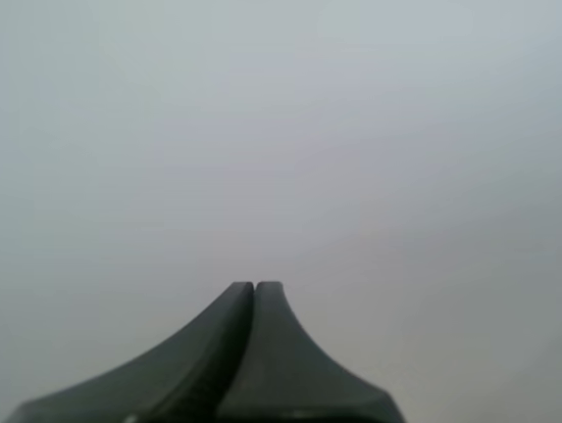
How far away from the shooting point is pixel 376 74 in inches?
15.36

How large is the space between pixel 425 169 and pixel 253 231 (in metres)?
0.194

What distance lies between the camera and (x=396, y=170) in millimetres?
408

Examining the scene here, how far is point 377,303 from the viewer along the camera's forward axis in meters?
0.435

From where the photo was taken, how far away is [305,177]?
1.377 feet

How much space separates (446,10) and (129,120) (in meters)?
0.337

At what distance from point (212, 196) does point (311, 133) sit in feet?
0.413

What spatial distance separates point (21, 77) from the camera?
0.423 meters

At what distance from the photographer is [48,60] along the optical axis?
0.417 metres

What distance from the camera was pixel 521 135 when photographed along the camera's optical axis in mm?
387

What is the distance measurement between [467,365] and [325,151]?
0.288 metres

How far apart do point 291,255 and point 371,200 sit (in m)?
0.106

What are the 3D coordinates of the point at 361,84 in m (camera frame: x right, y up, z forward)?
(0.081, 0.127, 0.394)

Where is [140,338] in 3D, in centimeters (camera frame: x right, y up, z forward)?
(-16.3, -14.8, 46.7)

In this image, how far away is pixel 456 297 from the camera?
42.3 centimetres

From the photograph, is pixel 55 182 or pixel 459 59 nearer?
pixel 459 59

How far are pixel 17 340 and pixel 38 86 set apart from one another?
29.4 cm

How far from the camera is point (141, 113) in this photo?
420 millimetres

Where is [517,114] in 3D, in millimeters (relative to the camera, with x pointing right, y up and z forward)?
(238, 97, 384)
